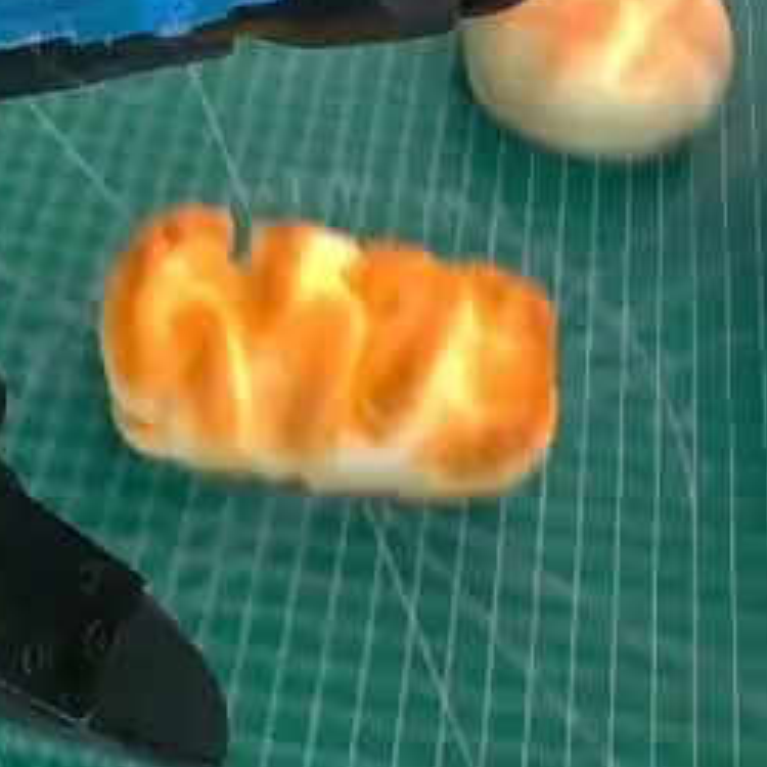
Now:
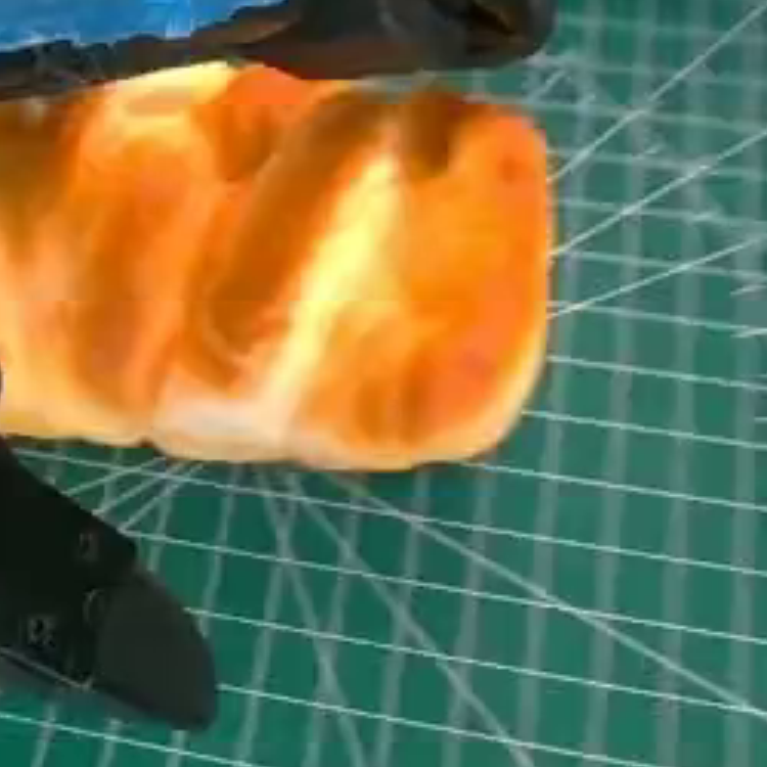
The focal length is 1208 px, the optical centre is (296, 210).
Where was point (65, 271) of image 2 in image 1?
[276, 368]
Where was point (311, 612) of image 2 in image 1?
[402, 593]
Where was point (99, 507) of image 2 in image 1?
[258, 528]
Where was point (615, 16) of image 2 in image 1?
[577, 218]
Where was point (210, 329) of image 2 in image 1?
[368, 405]
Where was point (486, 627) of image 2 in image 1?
[507, 605]
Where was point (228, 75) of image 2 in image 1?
[361, 250]
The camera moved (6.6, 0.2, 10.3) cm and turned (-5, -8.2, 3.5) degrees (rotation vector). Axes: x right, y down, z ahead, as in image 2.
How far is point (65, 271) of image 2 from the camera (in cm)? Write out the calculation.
Match in image 1: (276, 368)
Lens distortion: small
With the camera's turn undone = (276, 368) rotated by (5, 8.2, -3.5) degrees = (456, 258)
Disparity in x = 456 - 65 = 391 px
Pixels from centre = 456 - 296 = 160 px
Depth = (focal length * move right - pixels from centre * move ahead) / disparity = (1208 * 6.6 - 160 * 10.3) / 391 = (7972.8 - 1648) / 391 = 6324.8 / 391 = 16.2 cm
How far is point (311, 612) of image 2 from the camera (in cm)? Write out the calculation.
Match in image 1: (402, 593)
Lens distortion: small
With the camera's turn undone = (402, 593) rotated by (5, 8.2, -3.5) degrees = (595, 475)
Disparity in x = 595 - 311 = 284 px
Pixels from centre = 595 - 296 = 299 px
Depth = (focal length * move right - pixels from centre * move ahead) / disparity = (1208 * 6.6 - 299 * 10.3) / 284 = (7972.8 - 3079.7) / 284 = 4893.1 / 284 = 17.2 cm
